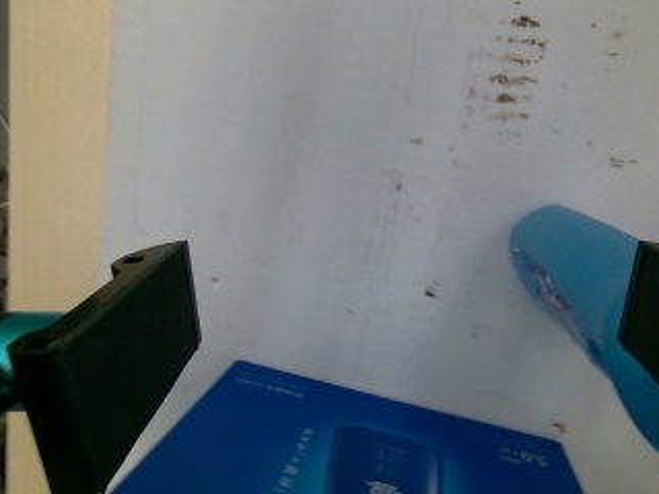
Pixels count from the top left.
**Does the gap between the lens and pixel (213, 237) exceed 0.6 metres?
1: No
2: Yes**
1

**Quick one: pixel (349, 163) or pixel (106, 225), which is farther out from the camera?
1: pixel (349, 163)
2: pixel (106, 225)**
2

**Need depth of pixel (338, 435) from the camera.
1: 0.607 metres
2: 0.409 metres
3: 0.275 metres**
3

